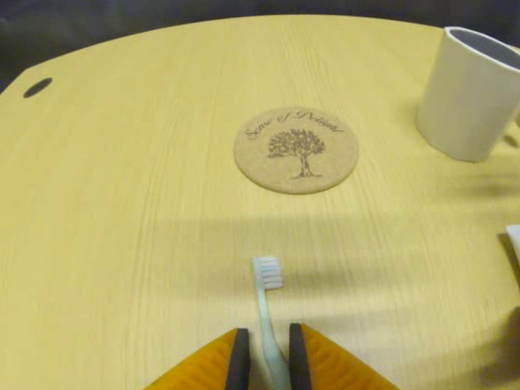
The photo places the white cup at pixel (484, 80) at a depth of 14.2 cm.
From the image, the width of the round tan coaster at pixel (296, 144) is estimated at 9.3 cm.
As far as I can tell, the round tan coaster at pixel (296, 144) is 21.6 cm from the camera.
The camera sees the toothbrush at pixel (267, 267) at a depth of 17.0 cm.
